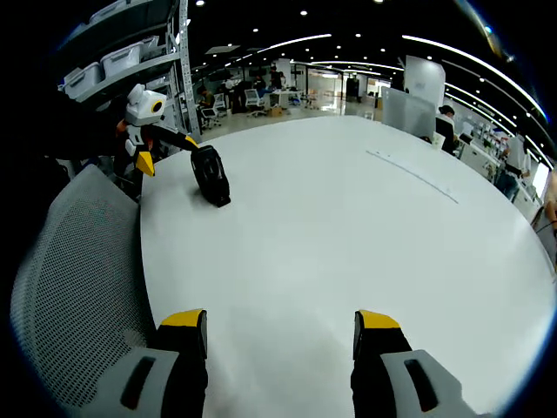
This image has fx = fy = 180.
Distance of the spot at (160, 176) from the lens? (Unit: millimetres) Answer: 397
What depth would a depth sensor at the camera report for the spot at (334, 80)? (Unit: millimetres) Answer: 4146
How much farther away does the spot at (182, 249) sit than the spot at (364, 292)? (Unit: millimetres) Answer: 50
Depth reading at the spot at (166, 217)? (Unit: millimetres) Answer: 270
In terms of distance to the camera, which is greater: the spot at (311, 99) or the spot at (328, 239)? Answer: spot at (311, 99)
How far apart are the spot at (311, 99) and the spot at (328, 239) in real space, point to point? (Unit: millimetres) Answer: 5353
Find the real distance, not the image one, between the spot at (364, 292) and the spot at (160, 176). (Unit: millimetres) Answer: 498
